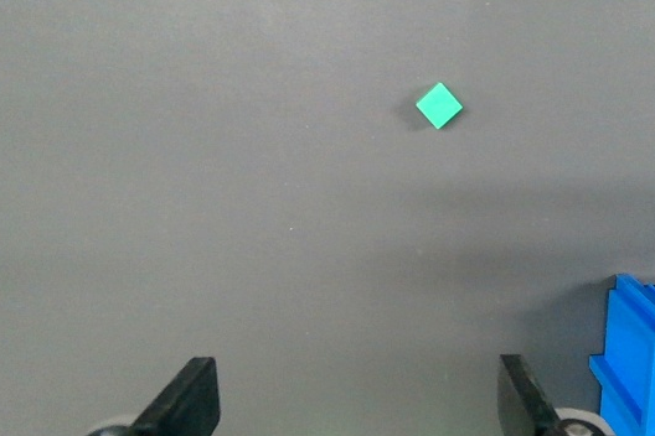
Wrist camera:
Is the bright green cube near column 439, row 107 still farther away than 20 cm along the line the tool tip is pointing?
yes

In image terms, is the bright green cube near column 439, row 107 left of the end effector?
no

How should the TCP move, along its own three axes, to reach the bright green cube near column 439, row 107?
right 6.5 cm, up 13.9 cm, forward 38.3 cm

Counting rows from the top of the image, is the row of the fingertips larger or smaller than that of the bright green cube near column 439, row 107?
larger

